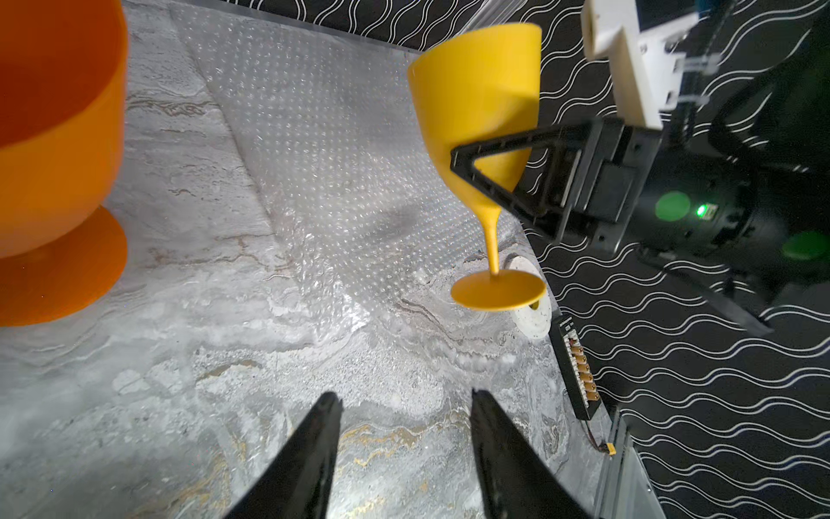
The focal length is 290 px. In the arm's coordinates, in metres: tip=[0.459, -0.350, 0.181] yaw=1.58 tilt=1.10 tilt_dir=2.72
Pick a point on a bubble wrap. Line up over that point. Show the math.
Bubble wrap: pixel (309, 92)
Where the gripper would land: (266, 410)
Gap right in the image ≈ -0.021 m (as if seen from straight overhead; perspective puts the point's pixel right of the landing spot)
Gap up in the image ≈ 0.284 m
Image right, in the arm's axes = (cos(yaw), sin(yaw)) = (cos(1.58), sin(1.58)) = (-0.009, 1.000)
Image up, in the arm's axes = (-sin(yaw), cos(yaw)) = (-1.000, -0.009)
Move = gap right × image right + gap up × image up = -0.021 × (-0.009, 1.000) + 0.284 × (-1.000, -0.009) = (-0.284, -0.024) m
Target = tip + move = (0.459, -0.350) + (-0.284, -0.024) = (0.175, -0.374) m
Length of the move = √((-0.284)² + (-0.024)²) = 0.285 m
Lined up before moving (within 0.02 m)? 0.285 ≥ 0.02, so no
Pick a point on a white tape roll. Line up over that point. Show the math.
White tape roll: pixel (531, 319)
Where the gripper would land: (266, 410)
Gap right in the image ≈ 0.368 m
Gap up in the image ≈ 0.118 m
Image right, in the arm's axes = (cos(yaw), sin(yaw)) = (cos(1.58), sin(1.58)) = (-0.009, 1.000)
Image up, in the arm's axes = (-sin(yaw), cos(yaw)) = (-1.000, -0.009)
Move = gap right × image right + gap up × image up = 0.368 × (-0.009, 1.000) + 0.118 × (-1.000, -0.009) = (-0.121, 0.367) m
Target = tip + move = (0.459, -0.350) + (-0.121, 0.367) = (0.338, 0.017) m
Length of the move = √((-0.121)² + 0.367²) = 0.386 m
Lined up before moving (within 0.02 m)? 0.386 ≥ 0.02, so no
